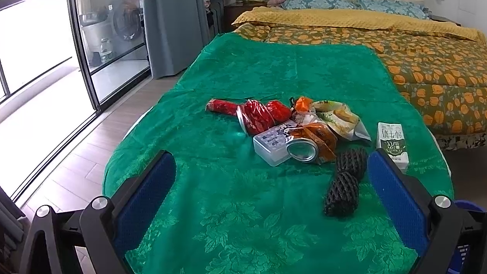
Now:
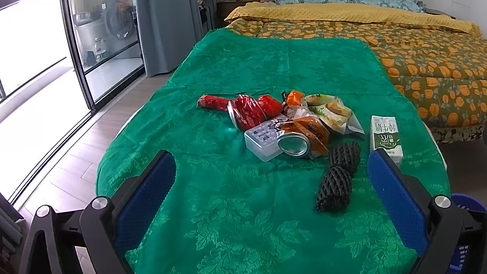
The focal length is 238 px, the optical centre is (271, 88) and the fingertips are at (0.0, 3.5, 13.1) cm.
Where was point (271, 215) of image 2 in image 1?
[280, 219]
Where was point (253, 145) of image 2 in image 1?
[262, 149]
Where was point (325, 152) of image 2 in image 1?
[333, 157]
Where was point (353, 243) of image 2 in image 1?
[360, 247]
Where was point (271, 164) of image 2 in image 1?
[279, 169]
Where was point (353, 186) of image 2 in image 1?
[360, 191]
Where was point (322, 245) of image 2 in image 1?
[329, 248]
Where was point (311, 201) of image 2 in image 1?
[319, 205]
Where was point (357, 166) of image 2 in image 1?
[364, 172]
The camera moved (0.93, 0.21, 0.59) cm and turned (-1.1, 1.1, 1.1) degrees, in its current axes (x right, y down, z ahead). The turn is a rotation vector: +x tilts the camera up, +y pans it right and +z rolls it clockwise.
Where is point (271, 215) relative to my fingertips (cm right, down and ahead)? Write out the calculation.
In image 1: (280, 219)
Lens distortion: too large to triangulate
Depth ~ 28.6 cm
Right of the camera ~ 0.0 cm
Down from the camera ~ 17.1 cm
From the fingertips = (right, down, depth) - fingertips = (0.0, 17.1, 28.6) - (0.0, 3.5, 13.1) = (0.0, 13.6, 15.5) cm
Between the fingers? no
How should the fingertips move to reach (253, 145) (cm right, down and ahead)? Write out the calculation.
In image 1: (262, 149)
Lens distortion: small
Without the rotation = (262, 149) rotated by (1.1, -1.1, -1.1) degrees = (259, 144)
Shift in x = 259 - 253 = 6 px, too small to triangulate
Depth ~ 38.9 cm
Right of the camera ~ -3.0 cm
Down from the camera ~ 9.5 cm
From the fingertips = (right, down, depth) - fingertips = (-3.0, 9.5, 38.9) - (0.0, 3.5, 13.1) = (-3.0, 6.0, 25.8) cm
Between the fingers? no
